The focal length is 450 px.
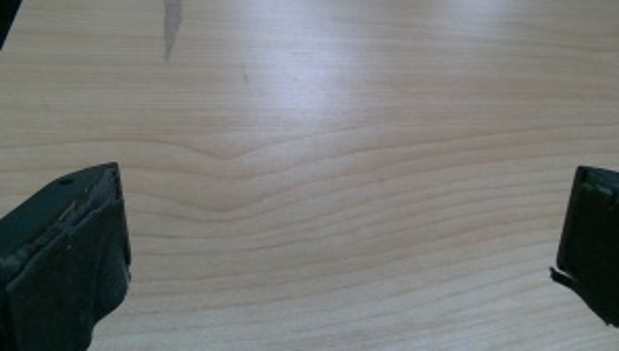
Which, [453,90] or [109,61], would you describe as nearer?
[109,61]

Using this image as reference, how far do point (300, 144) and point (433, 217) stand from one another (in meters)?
0.058

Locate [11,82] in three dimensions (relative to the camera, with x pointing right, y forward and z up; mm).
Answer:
(-122, 179, 38)

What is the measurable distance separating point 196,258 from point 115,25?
14.0 cm

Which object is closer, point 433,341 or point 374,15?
point 433,341

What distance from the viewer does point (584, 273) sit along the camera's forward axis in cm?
8.5

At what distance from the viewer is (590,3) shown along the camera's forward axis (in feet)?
1.080

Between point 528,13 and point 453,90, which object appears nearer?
point 453,90

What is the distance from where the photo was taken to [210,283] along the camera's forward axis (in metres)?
0.133

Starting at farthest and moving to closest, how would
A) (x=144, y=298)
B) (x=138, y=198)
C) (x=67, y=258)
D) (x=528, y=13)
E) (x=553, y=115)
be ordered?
(x=528, y=13) > (x=553, y=115) > (x=138, y=198) > (x=144, y=298) > (x=67, y=258)

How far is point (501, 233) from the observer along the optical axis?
6.48 inches

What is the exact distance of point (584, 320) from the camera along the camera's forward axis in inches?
5.70

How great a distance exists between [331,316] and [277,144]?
7.3 cm

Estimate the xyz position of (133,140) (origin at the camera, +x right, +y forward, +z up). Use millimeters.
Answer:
(-66, 167, 13)

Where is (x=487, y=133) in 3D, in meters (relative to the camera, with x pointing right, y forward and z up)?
(0.079, 0.203, 0.019)

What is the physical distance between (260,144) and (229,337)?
78 mm

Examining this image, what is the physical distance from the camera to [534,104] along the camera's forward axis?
0.741 feet

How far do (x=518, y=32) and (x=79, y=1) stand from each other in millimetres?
251

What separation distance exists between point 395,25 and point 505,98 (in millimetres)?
76

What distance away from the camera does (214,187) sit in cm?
15.8

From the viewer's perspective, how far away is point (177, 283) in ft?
0.432

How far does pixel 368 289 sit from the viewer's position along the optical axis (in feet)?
0.461

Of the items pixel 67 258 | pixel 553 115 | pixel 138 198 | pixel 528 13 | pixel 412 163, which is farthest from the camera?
pixel 528 13
